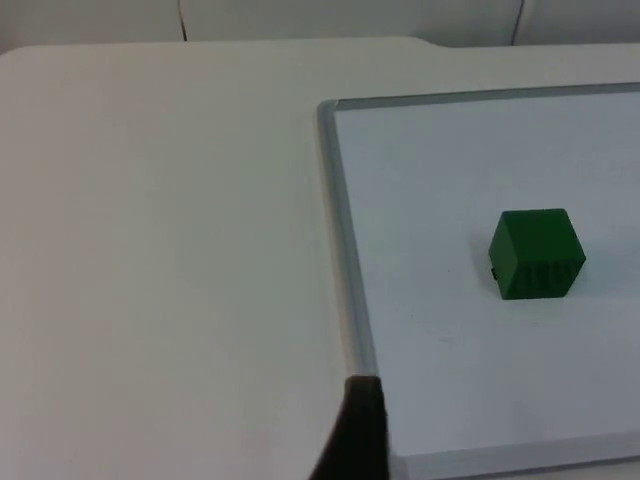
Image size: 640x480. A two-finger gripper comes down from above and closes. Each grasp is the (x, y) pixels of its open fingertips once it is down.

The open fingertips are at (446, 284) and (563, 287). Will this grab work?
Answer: No

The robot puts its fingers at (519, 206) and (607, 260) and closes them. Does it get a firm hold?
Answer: No

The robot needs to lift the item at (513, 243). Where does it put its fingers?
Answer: [[490, 231], [580, 288]]

